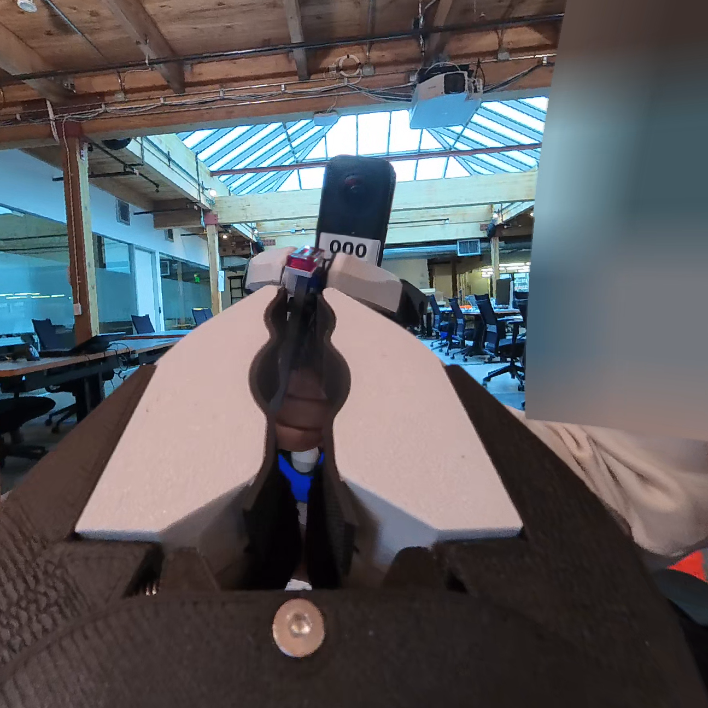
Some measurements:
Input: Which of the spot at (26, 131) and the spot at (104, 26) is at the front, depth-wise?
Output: the spot at (104, 26)
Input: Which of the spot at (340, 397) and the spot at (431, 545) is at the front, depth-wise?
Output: the spot at (431, 545)
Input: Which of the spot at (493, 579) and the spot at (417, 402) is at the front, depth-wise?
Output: the spot at (493, 579)
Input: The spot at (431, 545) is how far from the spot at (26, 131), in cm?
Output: 566.6cm
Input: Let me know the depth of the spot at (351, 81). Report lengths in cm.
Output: 403.3cm
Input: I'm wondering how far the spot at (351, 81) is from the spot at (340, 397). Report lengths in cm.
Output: 471.8cm
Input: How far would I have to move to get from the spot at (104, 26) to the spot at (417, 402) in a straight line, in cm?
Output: 471.9cm
